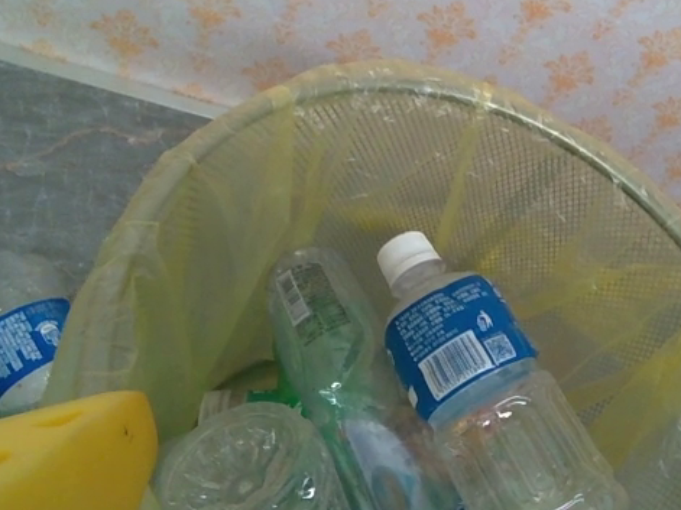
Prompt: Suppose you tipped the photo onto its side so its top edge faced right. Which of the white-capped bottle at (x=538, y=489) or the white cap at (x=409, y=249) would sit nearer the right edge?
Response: the white cap

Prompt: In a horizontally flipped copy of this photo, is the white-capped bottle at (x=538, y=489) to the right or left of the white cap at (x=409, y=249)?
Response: left

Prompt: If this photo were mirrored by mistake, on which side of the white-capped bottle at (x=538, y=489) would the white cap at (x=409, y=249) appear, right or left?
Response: right

